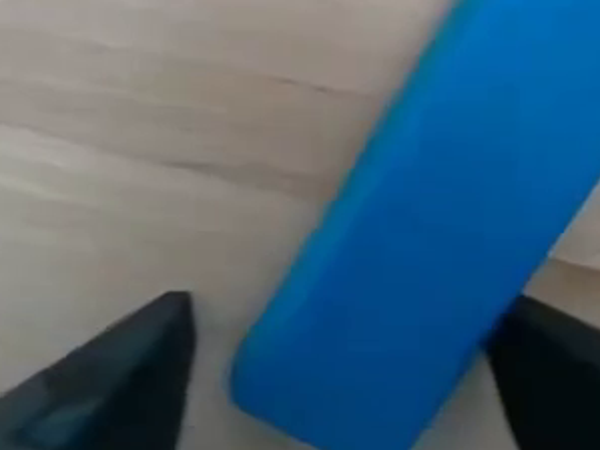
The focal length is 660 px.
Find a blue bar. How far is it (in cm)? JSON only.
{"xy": [482, 179], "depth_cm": 9.1}
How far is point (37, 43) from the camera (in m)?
0.093
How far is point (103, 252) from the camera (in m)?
0.101
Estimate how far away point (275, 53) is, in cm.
9.5
